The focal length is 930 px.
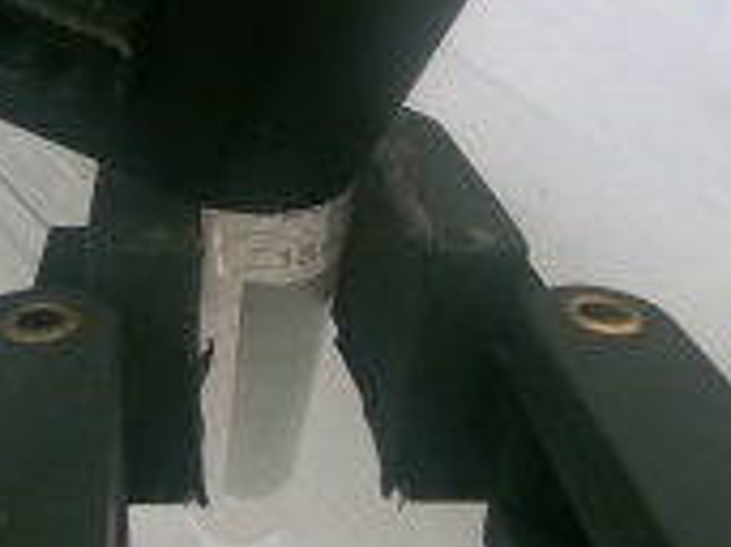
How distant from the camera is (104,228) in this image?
76mm

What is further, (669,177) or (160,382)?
(669,177)

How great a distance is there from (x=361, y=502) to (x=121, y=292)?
12.1 centimetres

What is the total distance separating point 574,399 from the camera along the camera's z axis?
70mm

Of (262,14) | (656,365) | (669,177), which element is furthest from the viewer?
(669,177)

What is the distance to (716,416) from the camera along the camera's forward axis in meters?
0.070

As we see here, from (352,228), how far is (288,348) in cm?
1.5

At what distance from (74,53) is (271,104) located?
0.013m

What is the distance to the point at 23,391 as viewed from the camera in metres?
0.063

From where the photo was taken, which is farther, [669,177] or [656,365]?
[669,177]

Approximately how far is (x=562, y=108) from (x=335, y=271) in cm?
17.7

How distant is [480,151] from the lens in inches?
9.67

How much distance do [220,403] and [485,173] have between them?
151 mm

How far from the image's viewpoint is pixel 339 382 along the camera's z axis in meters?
0.202

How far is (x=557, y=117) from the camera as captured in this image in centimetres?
25.6

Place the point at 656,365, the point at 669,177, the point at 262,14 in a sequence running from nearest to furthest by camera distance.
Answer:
the point at 262,14
the point at 656,365
the point at 669,177

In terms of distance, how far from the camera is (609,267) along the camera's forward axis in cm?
22.8

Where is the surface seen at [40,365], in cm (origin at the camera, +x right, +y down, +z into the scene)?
(-2.4, 0.7, 6.6)

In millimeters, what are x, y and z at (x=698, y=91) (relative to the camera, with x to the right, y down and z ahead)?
(89, -50, 267)

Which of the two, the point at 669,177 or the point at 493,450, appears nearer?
the point at 493,450

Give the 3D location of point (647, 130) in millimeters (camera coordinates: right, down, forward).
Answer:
(72, -38, 256)

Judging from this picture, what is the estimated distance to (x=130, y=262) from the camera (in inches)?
2.91

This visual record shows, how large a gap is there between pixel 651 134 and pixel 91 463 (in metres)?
0.223
